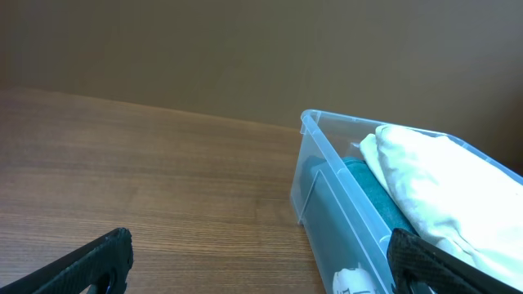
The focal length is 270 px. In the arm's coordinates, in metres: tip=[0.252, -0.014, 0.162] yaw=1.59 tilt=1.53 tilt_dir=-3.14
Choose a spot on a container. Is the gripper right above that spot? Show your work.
Container: at (328, 192)
Where the gripper would land: below the picture
Gap right in the picture ≈ 0.095 m
Gap up in the picture ≈ 0.163 m
Picture right, in the arm's axes = (cos(yaw), sin(yaw)) = (cos(1.59), sin(1.59)) = (-0.019, 1.000)
Picture up, in the arm's axes = (-sin(yaw), cos(yaw)) = (-1.000, -0.019)
Move = gap right * picture right + gap up * picture up = 0.095 * (-0.019, 1.000) + 0.163 * (-1.000, -0.019) = (-0.165, 0.092) m
Goal = tip + move = (0.252, -0.014) + (-0.165, 0.092) = (0.087, 0.078) m
Length of the move = sqrt((-0.165)^2 + 0.092^2) = 0.189 m
Lined up (within 0.02 m)? 0.189 >= 0.02, so no
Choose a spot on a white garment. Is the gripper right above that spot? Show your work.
White garment: at (442, 180)
Where the gripper would land: below the picture
Gap right in the picture ≈ 0.185 m
Gap up in the picture ≈ 0.138 m
Picture right, in the arm's axes = (cos(yaw), sin(yaw)) = (cos(1.59), sin(1.59)) = (-0.019, 1.000)
Picture up, in the arm's axes = (-sin(yaw), cos(yaw)) = (-1.000, -0.019)
Move = gap right * picture right + gap up * picture up = 0.185 * (-0.019, 1.000) + 0.138 * (-1.000, -0.019) = (-0.142, 0.182) m
Goal = tip + move = (0.252, -0.014) + (-0.142, 0.182) = (0.110, 0.168) m
Length of the move = sqrt((-0.142)^2 + 0.182^2) = 0.231 m
Lined up (within 0.02 m)? 0.231 >= 0.02, so no
